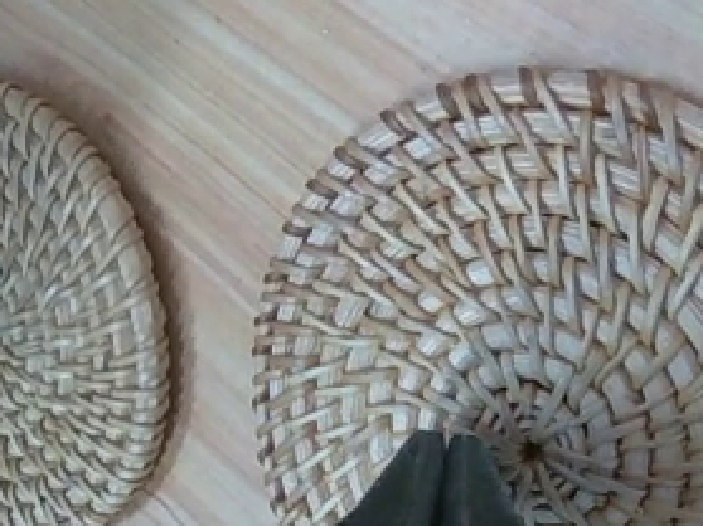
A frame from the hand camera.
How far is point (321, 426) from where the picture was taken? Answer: 170 millimeters
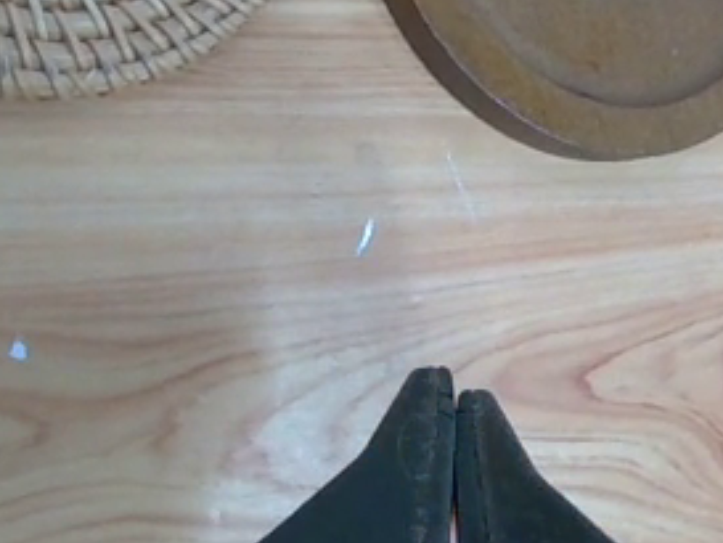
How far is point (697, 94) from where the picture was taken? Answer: 214 millimeters
